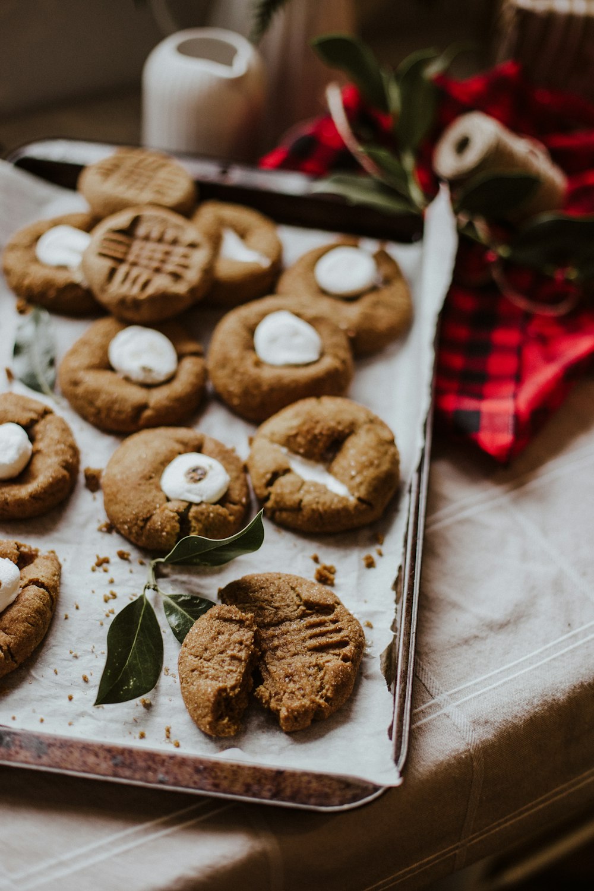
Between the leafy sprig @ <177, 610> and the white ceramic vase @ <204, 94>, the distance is 318 millimetres.
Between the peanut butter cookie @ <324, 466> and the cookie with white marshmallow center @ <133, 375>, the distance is 102 millimetres.
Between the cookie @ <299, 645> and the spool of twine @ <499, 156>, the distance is 291 millimetres.
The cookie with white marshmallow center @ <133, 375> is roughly 70 millimetres across.
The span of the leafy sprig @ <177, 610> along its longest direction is 102 millimetres.
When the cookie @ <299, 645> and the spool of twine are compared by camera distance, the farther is the spool of twine.
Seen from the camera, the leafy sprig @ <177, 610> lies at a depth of 451 millimetres.
